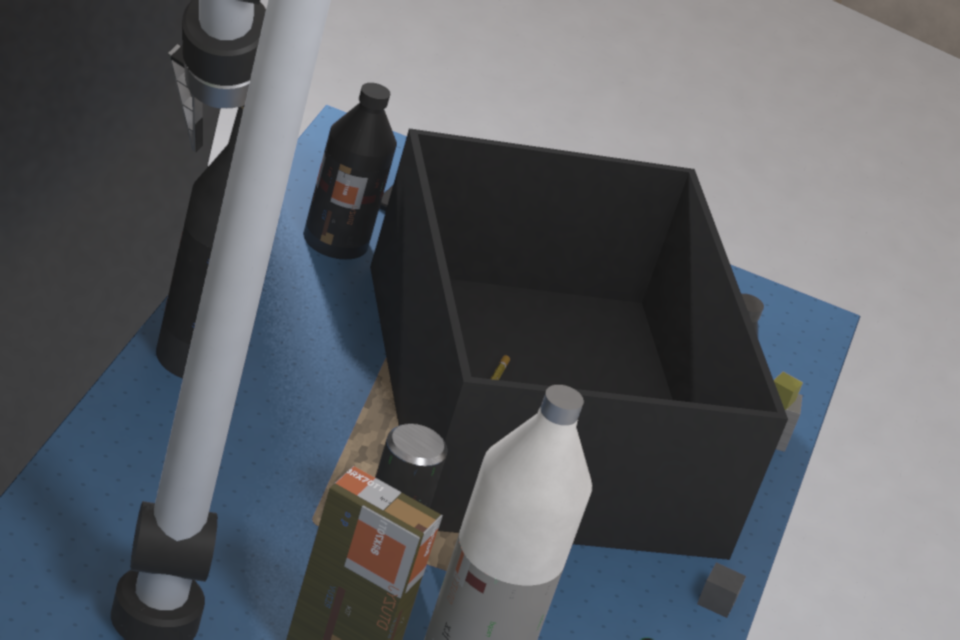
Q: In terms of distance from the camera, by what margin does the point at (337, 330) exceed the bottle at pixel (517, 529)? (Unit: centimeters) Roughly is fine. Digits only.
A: 51
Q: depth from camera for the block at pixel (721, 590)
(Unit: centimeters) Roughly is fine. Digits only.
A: 223
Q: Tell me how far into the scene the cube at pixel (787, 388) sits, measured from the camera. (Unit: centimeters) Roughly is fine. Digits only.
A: 243
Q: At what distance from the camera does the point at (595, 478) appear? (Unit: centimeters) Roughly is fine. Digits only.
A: 222
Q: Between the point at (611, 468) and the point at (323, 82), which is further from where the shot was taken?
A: point at (323, 82)
